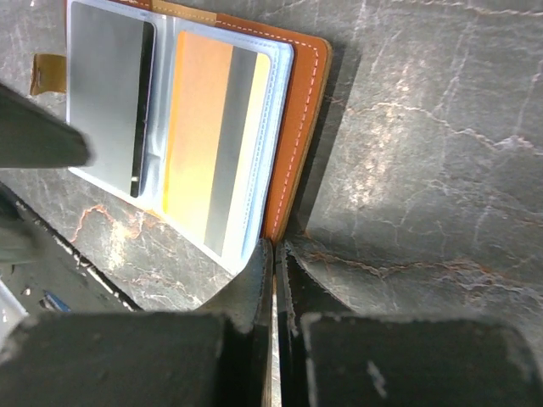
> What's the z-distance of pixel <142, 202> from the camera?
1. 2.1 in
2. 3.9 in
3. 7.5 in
3. 7.5 in
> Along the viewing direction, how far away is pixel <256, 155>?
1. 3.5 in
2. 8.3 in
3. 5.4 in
3. 5.4 in
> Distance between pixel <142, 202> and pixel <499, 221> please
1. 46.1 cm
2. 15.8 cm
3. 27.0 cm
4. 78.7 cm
2. 15.8 cm
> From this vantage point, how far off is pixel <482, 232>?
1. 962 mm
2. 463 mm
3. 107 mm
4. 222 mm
3. 107 mm
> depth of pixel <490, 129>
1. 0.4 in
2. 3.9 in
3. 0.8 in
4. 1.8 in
2. 3.9 in
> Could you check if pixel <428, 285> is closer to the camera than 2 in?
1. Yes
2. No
2. No
